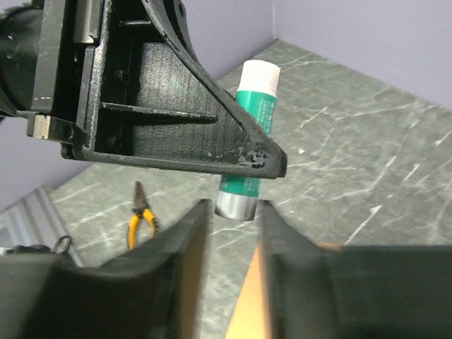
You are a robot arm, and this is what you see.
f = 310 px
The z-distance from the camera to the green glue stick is 13.8 centimeters.
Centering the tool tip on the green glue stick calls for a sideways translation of 1.0 centimeters right.
